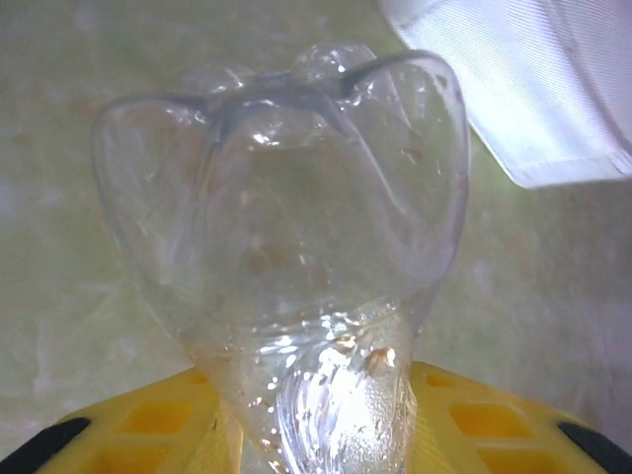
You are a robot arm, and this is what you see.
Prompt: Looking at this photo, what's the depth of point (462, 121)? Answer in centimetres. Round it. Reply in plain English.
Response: Point (462, 121) lies at roughly 30 centimetres from the camera.

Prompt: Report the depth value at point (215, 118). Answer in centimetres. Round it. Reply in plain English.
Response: From the lens, point (215, 118) is about 21 centimetres away.

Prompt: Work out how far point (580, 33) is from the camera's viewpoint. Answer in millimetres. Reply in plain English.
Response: Relative to the camera, point (580, 33) sits at a depth of 228 millimetres.

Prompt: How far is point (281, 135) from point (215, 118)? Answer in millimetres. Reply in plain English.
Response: Point (281, 135) and point (215, 118) are 36 millimetres apart.

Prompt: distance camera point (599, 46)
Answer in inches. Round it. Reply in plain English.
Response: The distance between the lens and point (599, 46) is 9 inches.

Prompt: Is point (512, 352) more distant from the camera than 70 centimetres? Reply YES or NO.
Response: NO

